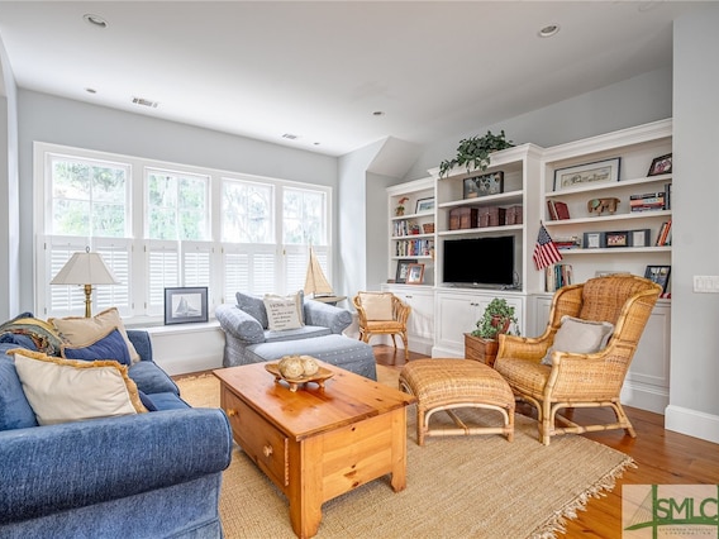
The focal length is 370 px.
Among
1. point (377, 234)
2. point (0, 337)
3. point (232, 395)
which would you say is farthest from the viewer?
point (377, 234)

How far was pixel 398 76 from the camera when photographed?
316 centimetres

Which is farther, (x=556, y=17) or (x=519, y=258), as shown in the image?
(x=519, y=258)

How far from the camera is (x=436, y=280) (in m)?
4.53

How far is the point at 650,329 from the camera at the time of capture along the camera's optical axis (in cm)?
306

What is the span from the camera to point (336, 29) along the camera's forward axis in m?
2.49

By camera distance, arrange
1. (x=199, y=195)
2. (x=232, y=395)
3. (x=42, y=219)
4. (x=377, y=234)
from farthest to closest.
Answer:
1. (x=377, y=234)
2. (x=199, y=195)
3. (x=42, y=219)
4. (x=232, y=395)

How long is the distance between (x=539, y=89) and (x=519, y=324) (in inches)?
87.6

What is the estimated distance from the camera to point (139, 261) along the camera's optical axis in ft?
12.8

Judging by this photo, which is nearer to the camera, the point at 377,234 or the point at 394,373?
the point at 394,373

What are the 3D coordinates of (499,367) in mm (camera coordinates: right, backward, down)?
(1033, -2780, 727)

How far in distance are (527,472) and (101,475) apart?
2013mm

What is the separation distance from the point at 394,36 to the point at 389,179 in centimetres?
278

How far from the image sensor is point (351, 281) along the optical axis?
5319 mm

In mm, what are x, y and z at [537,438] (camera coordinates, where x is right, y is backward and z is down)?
(1157, -2454, 1103)

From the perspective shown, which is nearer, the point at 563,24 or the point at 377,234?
the point at 563,24

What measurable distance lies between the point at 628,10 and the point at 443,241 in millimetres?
2610

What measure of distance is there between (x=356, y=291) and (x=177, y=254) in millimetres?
2359

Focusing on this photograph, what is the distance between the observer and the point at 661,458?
224cm

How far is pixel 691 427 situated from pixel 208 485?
304 centimetres

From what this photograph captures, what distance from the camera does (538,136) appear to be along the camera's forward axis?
398 centimetres

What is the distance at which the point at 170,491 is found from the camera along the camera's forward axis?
1264 mm

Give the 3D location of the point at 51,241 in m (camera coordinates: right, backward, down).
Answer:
(-2.95, -3.42, -0.27)
